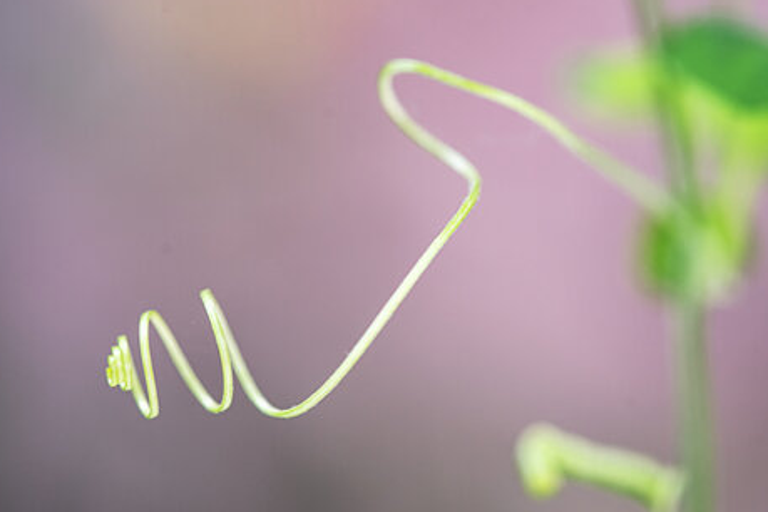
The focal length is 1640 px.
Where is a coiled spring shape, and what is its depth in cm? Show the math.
Position in the image: (399, 295)
Endpoints: (138, 405), (559, 124)
Size in pixels = sqrt((559 - 138)**2 + (405 - 124)**2) = 506 px
True size ~ 5.2 cm
Distance = focal length * true size / size in pixels = 1640 * 5.2 / 506 = 16.9 cm
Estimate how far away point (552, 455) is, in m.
0.191
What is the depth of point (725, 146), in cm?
21.8
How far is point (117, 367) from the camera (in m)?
0.162
